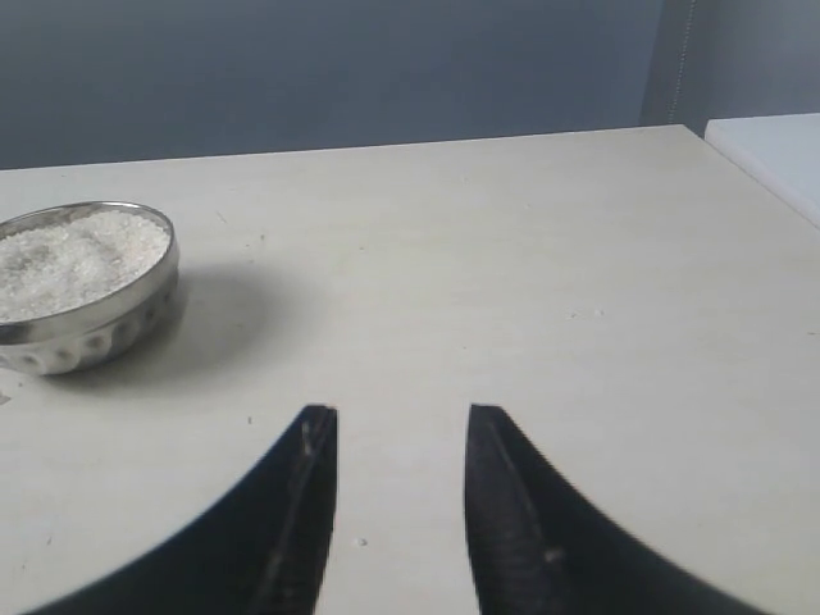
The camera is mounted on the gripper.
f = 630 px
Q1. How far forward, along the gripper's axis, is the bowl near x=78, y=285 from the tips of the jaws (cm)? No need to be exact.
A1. 25 centimetres

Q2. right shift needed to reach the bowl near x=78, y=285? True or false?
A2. False

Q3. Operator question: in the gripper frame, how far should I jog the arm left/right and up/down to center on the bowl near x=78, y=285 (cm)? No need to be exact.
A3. 19 centimetres left, 6 centimetres down

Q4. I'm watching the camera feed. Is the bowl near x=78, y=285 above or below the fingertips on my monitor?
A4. Above

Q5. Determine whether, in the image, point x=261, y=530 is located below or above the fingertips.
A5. Below

